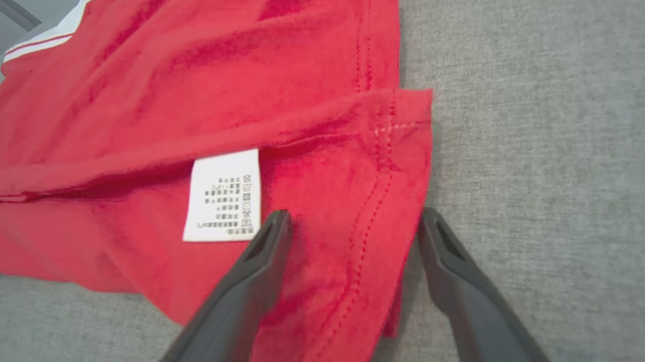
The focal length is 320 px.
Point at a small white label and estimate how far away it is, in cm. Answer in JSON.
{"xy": [226, 191], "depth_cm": 11.6}
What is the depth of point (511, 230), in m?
0.09
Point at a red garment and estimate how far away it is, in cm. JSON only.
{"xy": [228, 62], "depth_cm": 15.4}
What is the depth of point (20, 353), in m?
0.15
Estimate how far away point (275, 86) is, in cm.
14.1
